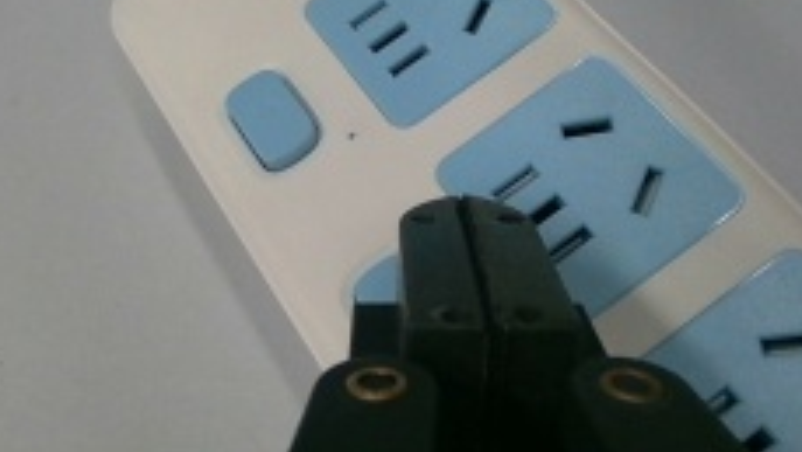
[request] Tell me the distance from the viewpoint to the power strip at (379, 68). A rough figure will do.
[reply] 5 inches or so.
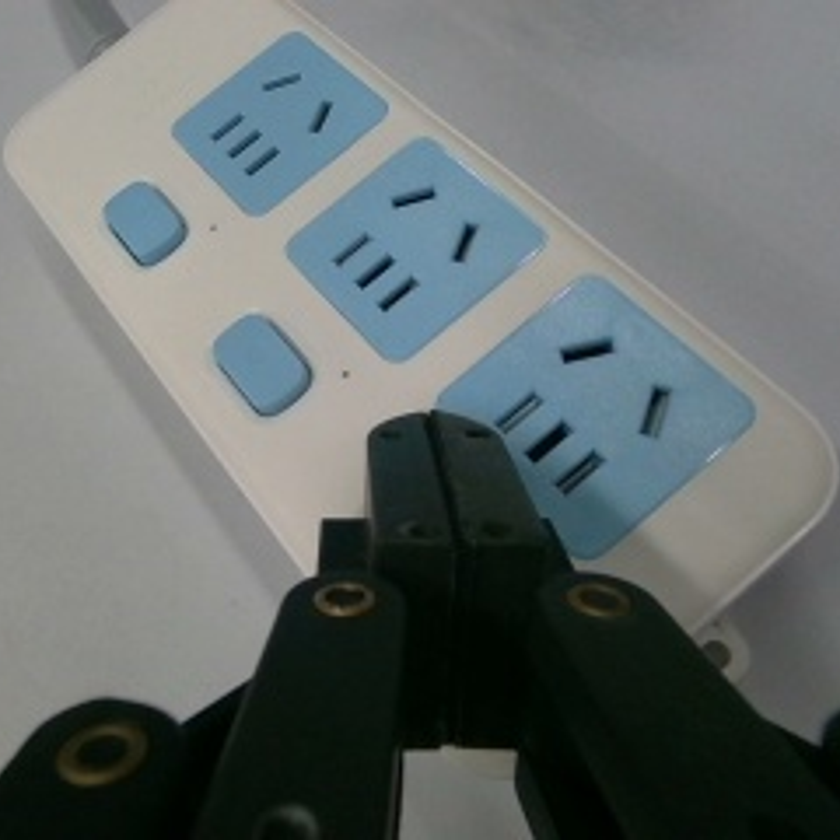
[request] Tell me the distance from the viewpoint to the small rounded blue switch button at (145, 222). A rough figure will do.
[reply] 6 inches or so.
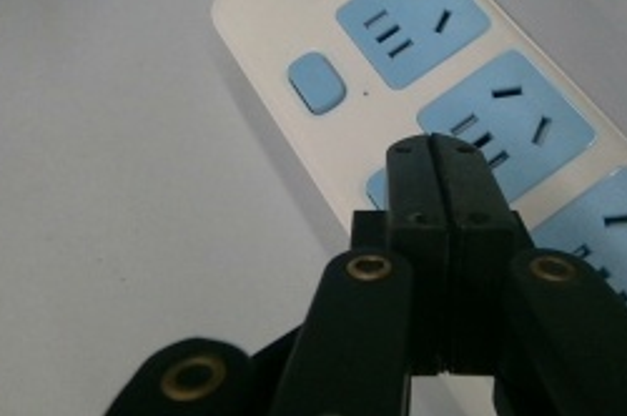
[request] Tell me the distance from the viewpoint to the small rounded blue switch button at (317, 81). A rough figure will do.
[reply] 6 inches or so.
